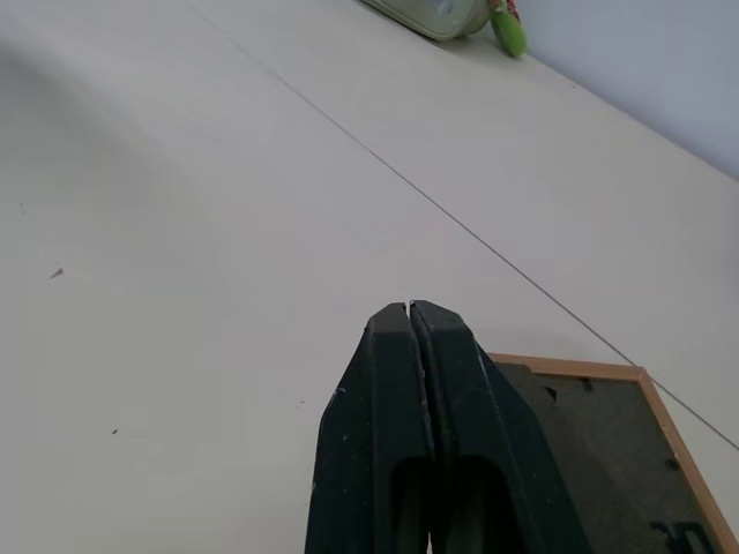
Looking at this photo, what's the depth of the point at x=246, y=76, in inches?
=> 15.2 in
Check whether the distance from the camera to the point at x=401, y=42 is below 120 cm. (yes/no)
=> yes
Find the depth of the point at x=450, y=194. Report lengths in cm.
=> 35.1 cm
